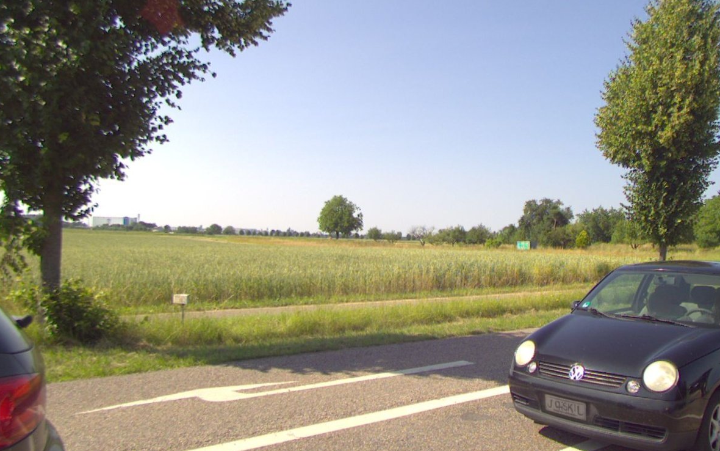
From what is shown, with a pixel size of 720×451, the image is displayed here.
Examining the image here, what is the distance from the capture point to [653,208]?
798 inches

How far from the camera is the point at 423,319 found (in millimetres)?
13537

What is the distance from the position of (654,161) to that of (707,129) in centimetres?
186

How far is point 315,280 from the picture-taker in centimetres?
1862

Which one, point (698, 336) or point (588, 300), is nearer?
point (698, 336)

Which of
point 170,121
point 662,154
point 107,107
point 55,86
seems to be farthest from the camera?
point 662,154

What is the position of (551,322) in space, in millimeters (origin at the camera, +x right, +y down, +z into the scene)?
(1703, 837, 5260)

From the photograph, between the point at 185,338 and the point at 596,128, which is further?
the point at 596,128

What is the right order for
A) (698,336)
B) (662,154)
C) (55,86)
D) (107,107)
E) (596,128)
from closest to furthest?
1. (698,336)
2. (55,86)
3. (107,107)
4. (662,154)
5. (596,128)

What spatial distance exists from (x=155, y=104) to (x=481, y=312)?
28.8 feet

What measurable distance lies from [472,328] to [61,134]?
7.37m

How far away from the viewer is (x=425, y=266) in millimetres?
21569

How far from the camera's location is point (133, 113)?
911cm

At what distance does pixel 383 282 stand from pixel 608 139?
9477mm

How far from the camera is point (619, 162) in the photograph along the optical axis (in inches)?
840

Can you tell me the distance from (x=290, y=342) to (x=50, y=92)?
471 centimetres

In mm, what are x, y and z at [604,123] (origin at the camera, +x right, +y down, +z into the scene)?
(8648, -3433, 21054)

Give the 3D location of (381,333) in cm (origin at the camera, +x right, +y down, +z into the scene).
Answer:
(40, 187, 1075)

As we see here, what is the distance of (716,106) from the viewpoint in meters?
21.5

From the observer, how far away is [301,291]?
1791cm

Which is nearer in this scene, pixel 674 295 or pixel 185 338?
pixel 674 295

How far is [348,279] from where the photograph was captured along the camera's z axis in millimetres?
19020

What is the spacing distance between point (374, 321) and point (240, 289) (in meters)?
5.84
